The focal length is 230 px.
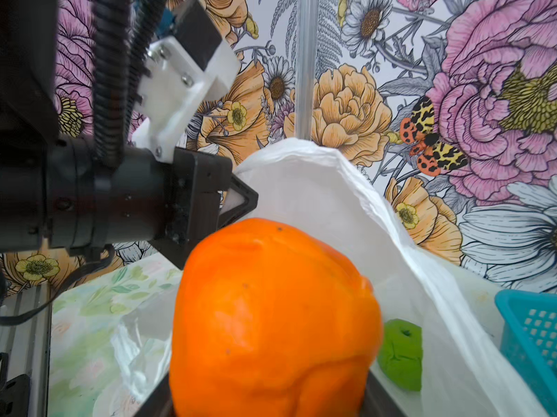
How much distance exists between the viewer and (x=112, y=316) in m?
0.41

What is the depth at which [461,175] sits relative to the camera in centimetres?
49.2

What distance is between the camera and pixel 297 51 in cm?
66.6

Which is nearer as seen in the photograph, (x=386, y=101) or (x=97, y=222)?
(x=97, y=222)

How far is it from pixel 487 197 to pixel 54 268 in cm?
89.2

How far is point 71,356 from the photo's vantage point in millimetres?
346

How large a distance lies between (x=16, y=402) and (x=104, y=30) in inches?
18.39

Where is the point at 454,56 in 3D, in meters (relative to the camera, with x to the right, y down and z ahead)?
(0.317, -0.258, 0.454)

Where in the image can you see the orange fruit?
[274,317]

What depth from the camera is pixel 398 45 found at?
51.8 cm

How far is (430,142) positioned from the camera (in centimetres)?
51.9

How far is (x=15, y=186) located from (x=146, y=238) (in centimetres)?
6.4

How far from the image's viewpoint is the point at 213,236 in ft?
0.24

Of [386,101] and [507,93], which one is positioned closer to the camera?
[507,93]

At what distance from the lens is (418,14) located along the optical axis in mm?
479

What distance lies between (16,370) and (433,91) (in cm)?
85.6

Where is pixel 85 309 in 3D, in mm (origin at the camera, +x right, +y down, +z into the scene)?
(-366, 179, 416)

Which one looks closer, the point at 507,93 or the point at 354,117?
the point at 507,93
